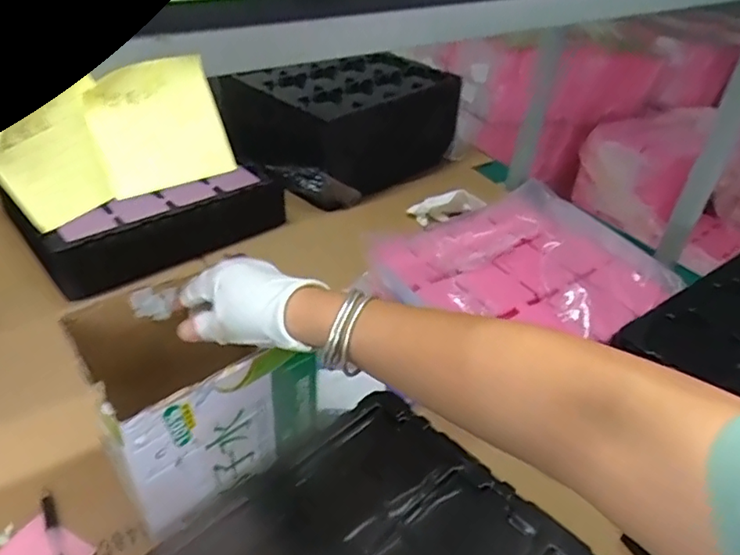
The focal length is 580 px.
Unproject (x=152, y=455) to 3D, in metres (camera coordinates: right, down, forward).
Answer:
(-0.168, 0.137, 0.446)

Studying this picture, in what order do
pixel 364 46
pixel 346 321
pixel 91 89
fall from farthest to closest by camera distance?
pixel 364 46 → pixel 346 321 → pixel 91 89

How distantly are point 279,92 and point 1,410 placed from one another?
0.713 metres

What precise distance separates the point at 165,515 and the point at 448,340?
289 mm

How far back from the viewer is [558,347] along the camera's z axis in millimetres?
363

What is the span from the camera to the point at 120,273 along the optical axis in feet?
2.795

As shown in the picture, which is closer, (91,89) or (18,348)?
(91,89)

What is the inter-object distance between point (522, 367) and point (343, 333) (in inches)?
5.01

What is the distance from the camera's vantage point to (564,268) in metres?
0.843

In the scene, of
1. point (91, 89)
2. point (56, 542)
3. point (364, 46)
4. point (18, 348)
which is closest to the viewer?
point (91, 89)

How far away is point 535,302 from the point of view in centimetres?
76.4

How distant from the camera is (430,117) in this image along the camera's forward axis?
118.9 cm

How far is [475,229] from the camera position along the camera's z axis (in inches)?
37.29

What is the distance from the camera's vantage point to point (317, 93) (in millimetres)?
1085

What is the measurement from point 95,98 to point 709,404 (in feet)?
1.276

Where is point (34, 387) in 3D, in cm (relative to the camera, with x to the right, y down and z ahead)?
(-39.7, 13.0, 68.2)

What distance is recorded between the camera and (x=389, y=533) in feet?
1.786

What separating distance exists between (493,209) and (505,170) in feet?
1.146

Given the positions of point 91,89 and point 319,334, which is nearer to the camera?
point 91,89

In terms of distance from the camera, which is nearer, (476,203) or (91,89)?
(91,89)

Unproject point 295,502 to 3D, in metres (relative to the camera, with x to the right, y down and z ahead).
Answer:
(-0.073, 0.219, 0.562)

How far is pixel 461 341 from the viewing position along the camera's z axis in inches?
15.22

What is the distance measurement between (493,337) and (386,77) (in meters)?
0.906
